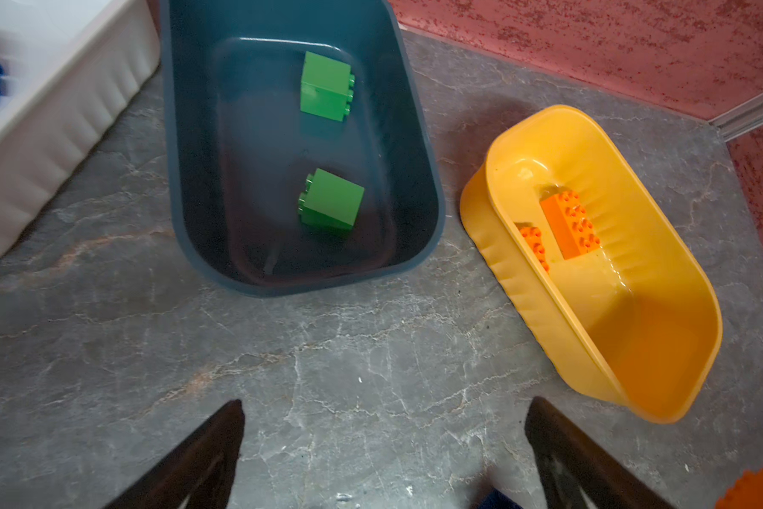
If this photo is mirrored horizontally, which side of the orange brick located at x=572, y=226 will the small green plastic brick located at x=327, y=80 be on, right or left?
Right

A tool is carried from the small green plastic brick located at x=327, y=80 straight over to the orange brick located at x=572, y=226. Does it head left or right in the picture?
Right

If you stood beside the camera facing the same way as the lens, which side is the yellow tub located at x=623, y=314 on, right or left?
Right

